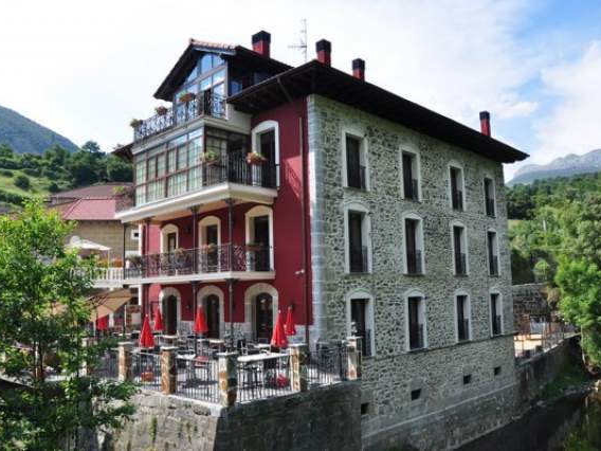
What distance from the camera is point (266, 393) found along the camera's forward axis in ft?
39.3

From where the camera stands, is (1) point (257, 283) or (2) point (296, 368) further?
(1) point (257, 283)

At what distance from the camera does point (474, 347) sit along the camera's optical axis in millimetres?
20991

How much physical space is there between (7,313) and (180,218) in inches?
466

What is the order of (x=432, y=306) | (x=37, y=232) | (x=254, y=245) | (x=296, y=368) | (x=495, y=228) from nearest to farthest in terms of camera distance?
(x=37, y=232) → (x=296, y=368) → (x=254, y=245) → (x=432, y=306) → (x=495, y=228)

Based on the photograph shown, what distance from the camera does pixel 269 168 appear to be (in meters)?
16.6

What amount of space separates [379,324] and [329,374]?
324 cm

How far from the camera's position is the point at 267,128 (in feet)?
55.3

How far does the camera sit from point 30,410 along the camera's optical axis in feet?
27.2

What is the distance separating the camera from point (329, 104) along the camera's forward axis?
630 inches

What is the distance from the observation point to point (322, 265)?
15.0 meters

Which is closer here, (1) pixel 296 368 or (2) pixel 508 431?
(1) pixel 296 368

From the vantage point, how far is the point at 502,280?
23.7 m

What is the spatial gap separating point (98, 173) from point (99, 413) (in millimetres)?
73557

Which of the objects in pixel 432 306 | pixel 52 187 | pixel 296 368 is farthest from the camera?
pixel 52 187

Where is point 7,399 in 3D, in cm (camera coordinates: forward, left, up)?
(812, 455, -271)

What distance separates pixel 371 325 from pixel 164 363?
22.7ft

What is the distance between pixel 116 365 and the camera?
14.4 metres

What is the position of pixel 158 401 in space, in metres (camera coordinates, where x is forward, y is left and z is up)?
(11.97, 3.25, -4.02)

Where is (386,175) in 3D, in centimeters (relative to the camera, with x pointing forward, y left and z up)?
(1787, -292, 170)

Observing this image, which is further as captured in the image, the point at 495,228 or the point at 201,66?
the point at 495,228

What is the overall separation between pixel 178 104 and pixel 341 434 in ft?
38.8

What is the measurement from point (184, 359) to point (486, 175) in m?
16.8
